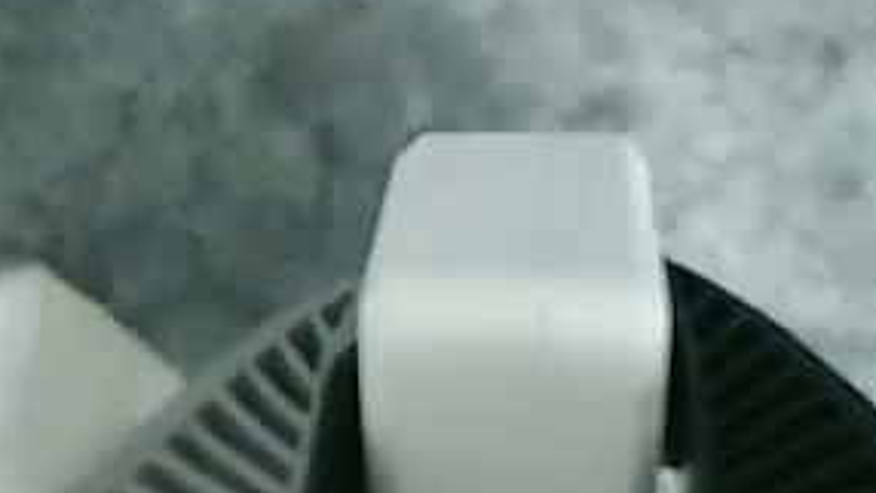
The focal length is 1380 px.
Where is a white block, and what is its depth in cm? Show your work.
Location: (513, 249)
Edges: (369, 473), (653, 473)
Apparent size = 653 − 369 = 284 px
Physical size ≈ 2.2 cm
Distance = focal length × physical size / apparent size = 1380 × 2.2 / 284 = 10.7 cm
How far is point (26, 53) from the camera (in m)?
0.121
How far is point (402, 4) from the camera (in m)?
0.127
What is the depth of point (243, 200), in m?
0.130
